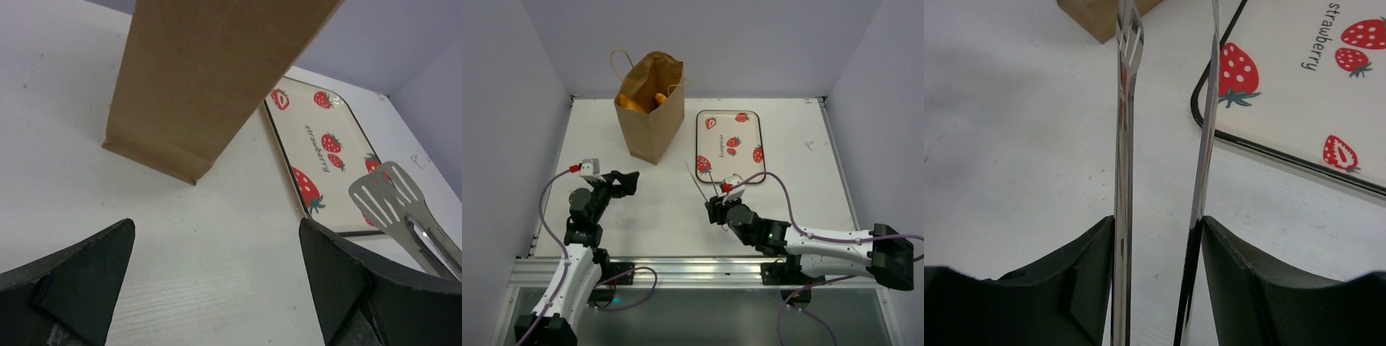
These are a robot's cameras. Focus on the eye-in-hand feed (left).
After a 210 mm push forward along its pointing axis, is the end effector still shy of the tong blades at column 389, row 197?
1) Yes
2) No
2)

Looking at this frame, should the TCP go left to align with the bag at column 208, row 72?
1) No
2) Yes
2)

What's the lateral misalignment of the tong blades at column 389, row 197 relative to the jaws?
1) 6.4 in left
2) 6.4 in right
2)

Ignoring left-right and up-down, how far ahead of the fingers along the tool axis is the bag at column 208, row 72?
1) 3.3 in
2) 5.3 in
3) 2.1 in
2)

